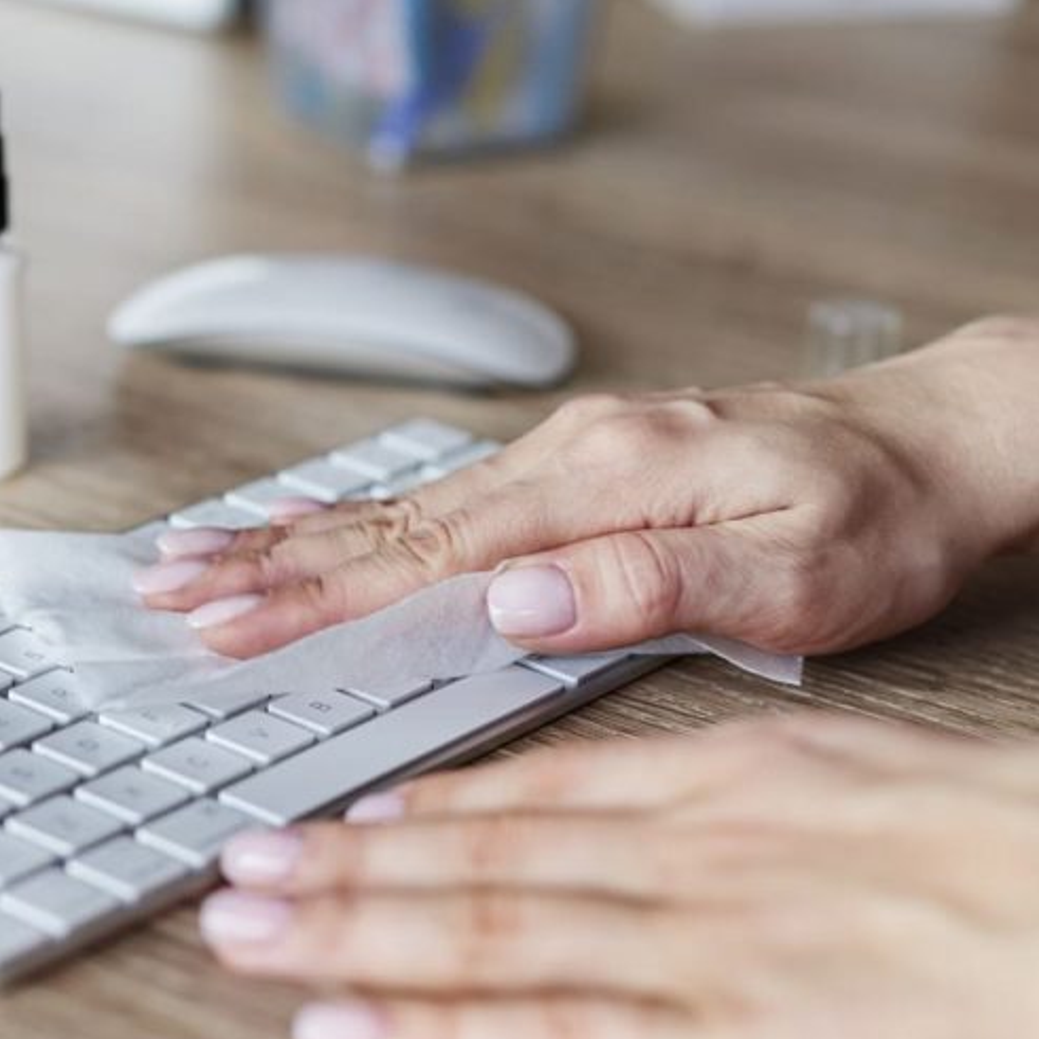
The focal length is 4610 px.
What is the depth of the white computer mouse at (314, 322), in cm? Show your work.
Edges: (118, 307), (577, 357)
Physical span: about 10.5 cm
Span in pixels = sqrt((577 - 118)^2 + (357 - 307)^2) = 462 px
Depth = focal length * physical span / span in pixels = 4610 * 10.5 / 462 = 104.8 cm
